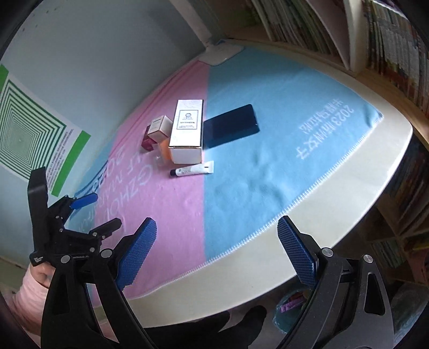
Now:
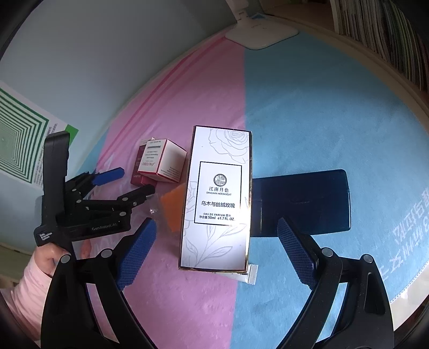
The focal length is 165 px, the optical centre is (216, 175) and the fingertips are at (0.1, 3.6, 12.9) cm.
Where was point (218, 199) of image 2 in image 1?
[187, 120]
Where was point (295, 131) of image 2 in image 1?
[232, 100]
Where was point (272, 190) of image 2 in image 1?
[215, 121]
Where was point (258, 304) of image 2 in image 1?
[217, 186]
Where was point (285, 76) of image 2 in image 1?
[230, 76]
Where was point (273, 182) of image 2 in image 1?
[216, 118]
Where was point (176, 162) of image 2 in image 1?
[170, 127]
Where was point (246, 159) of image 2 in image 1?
[200, 108]
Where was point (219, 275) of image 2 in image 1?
[193, 176]
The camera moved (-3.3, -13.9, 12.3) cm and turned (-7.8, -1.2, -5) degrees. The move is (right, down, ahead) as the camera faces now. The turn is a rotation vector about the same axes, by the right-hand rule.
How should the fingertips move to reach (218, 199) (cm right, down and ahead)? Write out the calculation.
Match in image 1: (187, 120)
Lens distortion: small
Corrected for the turn = (187, 120) rotated by (7.8, 1.2, 5) degrees = (195, 92)
Shift in y = 92 - 199 = -107 px
Pixels from centre = 92 - 175 = -83 px
Depth = (focal length * move down - pixels from centre * move ahead) / shift = (165 * (-13.9) - (-83) * 12.3) / (-107) = (-2293.5 - (-1020.9)) / (-107) = -1272.6 / (-107) = 11.9 cm
Right of the camera = (x - centre x) * depth / focal length = (218 - 216) * 11.9 / 165 = 0.1 cm
Down from the camera = (y - centre y) * depth / focal length = (199 - 175) * 11.9 / 165 = 1.7 cm
Offset = (right, down, depth) - fingertips = (0.1, 1.7, 11.9) - (0.1, 3.6, 12.9) = (0.0, -1.9, -1.0) cm
Between the fingers? no
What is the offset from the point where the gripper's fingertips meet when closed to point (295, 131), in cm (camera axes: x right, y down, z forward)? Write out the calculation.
Match in image 1: (232, 100)
Lens distortion: too large to triangulate
Depth by eye ≈ 15.6 cm
Right of the camera ≈ 8.4 cm
Down from the camera ≈ -4.6 cm
Offset = (right, down, depth) - fingertips = (8.4, -4.6, 15.6) - (0.1, 3.6, 12.9) = (8.3, -8.2, 2.7) cm
Between the fingers? no
